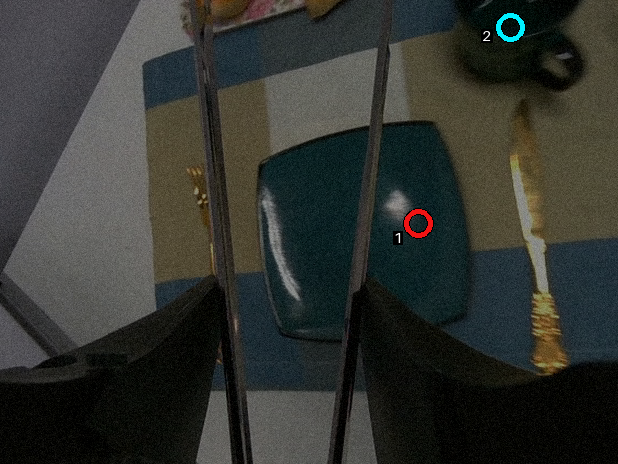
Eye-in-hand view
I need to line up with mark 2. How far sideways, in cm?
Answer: right 17.1
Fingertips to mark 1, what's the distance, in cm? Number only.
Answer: 23.4
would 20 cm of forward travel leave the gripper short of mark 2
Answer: Yes
